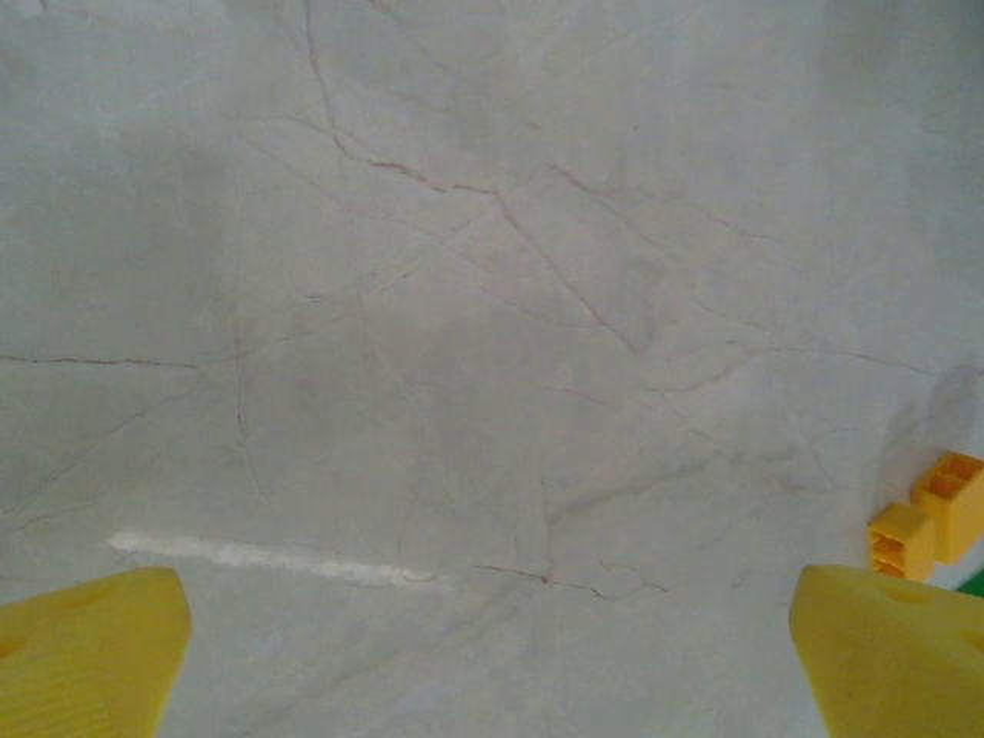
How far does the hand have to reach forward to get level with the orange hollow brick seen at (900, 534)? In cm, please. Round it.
Looks like 12 centimeters.
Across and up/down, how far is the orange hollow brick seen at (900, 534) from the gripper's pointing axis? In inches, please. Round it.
Shift 7 inches to the right and 4 inches down.
